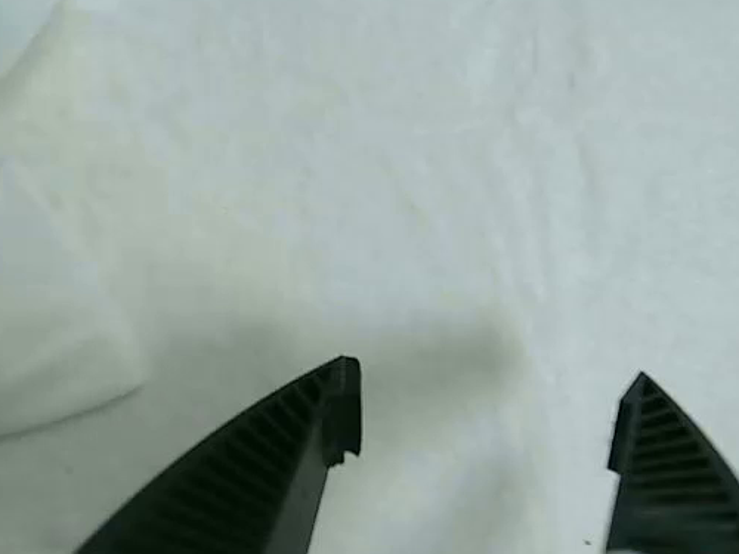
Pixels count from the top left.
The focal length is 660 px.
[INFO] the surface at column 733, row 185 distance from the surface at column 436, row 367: 8 centimeters
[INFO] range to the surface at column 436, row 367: 15 centimeters
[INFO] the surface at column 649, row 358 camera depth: 15 centimeters
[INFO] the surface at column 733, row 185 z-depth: 16 centimeters
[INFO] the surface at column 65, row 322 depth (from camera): 14 centimeters
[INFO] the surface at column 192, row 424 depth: 15 centimeters
